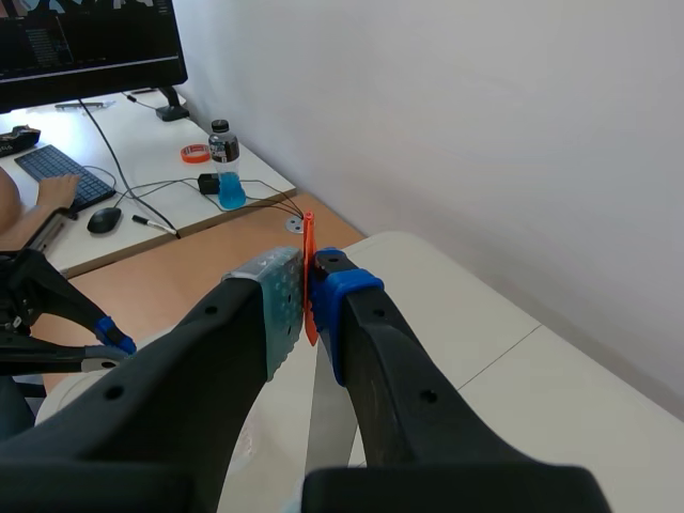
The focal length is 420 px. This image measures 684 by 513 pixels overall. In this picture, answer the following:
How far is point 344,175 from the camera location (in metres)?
1.012

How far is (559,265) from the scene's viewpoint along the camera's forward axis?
25.40 inches

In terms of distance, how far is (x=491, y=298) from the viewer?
1.892ft

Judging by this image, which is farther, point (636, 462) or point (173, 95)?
point (173, 95)

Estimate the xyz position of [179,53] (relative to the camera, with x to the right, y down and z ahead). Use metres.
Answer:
(-0.522, -0.620, 1.279)

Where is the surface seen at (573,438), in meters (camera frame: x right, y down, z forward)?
(0.233, 0.190, 0.427)

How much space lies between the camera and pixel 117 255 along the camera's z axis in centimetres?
95.4

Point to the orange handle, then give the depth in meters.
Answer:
[308, 264], 0.128 meters

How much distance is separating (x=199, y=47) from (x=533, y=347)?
1395 mm

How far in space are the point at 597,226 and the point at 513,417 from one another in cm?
30.3

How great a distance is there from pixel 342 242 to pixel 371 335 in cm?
94.1

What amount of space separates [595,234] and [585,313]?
0.135 m

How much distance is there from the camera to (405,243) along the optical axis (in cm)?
66.5

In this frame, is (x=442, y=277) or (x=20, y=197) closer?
(x=442, y=277)

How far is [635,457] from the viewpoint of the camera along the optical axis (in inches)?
16.23

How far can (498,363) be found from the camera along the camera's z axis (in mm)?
495

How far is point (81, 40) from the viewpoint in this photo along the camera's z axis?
3.716 ft

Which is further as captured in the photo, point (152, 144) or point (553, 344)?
point (152, 144)
